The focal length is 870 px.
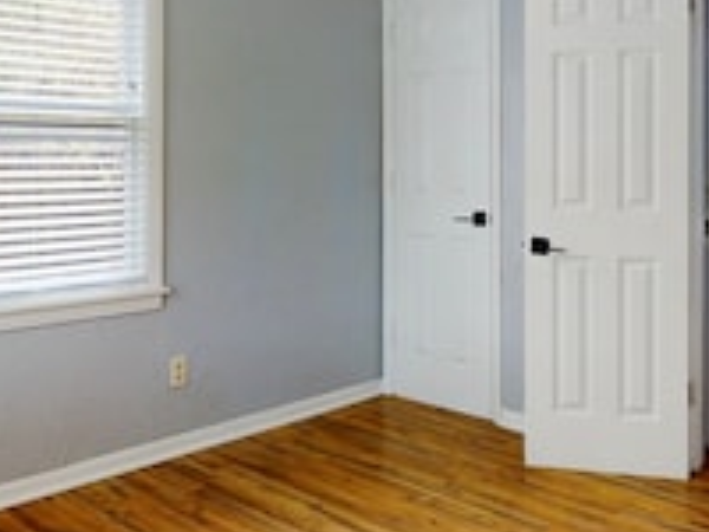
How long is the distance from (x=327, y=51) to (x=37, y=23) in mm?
1362

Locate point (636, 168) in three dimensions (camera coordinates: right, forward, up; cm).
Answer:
(107, 316, 38)

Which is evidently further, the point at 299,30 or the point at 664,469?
the point at 299,30

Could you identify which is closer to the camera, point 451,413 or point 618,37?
point 618,37

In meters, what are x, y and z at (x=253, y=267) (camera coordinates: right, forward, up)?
(-0.42, 3.89, 0.02)

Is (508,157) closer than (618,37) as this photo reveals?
No

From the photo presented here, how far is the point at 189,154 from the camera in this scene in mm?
3611

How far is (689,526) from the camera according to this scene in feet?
9.41

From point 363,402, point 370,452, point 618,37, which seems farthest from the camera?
point 363,402

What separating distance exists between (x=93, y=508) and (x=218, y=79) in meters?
1.70

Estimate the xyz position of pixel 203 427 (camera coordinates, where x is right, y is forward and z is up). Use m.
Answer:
(-0.60, 3.79, -0.64)

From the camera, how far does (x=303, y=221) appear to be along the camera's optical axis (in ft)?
13.3

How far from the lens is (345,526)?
2981mm

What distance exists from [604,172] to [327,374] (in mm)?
1702

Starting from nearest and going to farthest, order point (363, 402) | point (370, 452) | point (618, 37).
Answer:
point (618, 37), point (370, 452), point (363, 402)

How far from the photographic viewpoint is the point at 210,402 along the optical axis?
12.5ft

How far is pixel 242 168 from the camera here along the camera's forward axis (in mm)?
3796

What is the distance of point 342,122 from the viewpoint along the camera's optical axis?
4147mm

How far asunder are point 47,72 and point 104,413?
50.7 inches

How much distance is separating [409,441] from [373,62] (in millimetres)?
1812

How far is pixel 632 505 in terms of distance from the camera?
3.05m

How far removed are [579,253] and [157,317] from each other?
5.52 feet

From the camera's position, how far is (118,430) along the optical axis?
3.53 meters
